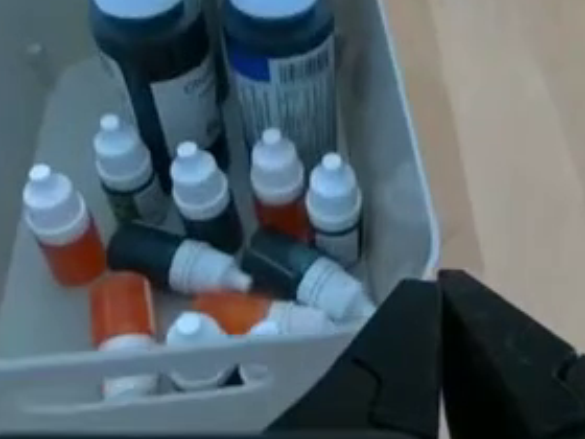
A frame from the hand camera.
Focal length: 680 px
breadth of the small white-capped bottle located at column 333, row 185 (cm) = 1.6
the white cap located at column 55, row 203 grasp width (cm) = 2.4
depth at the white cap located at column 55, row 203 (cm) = 20.0
